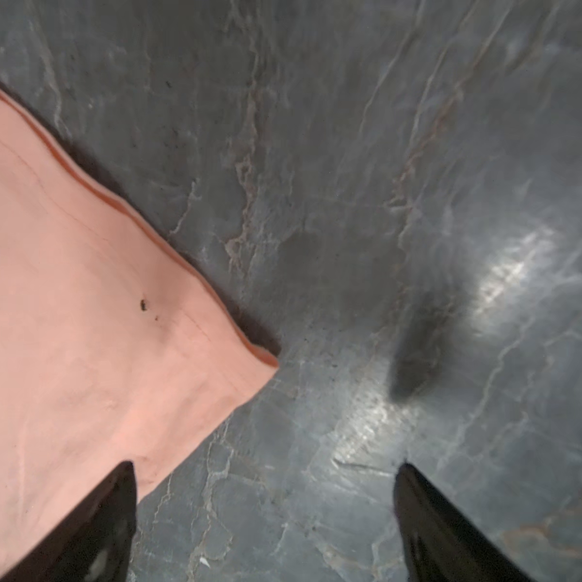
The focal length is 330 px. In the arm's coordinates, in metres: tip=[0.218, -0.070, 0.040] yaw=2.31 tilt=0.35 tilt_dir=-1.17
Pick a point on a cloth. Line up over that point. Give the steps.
Cloth: pixel (36, 348)
Going straight down, the gripper lands at: (290, 405)
Offset right in the picture ≈ -0.124 m
Offset up in the picture ≈ 0.002 m
Picture right, in the arm's axes = (cos(yaw), sin(yaw)) = (cos(2.31), sin(2.31)) = (-0.674, 0.739)
Picture up, in the arm's axes = (-sin(yaw), cos(yaw)) = (-0.739, -0.674)
Move = offset right * picture right + offset up * picture up = -0.124 * (-0.674, 0.739) + 0.002 * (-0.739, -0.674) = (0.082, -0.093) m
Target = tip + move = (0.218, -0.070) + (0.082, -0.093) = (0.300, -0.163) m
Length of the move = sqrt(0.082^2 + (-0.093)^2) = 0.124 m
Lined up already (within 0.02 m)? 0.124 >= 0.02, so no
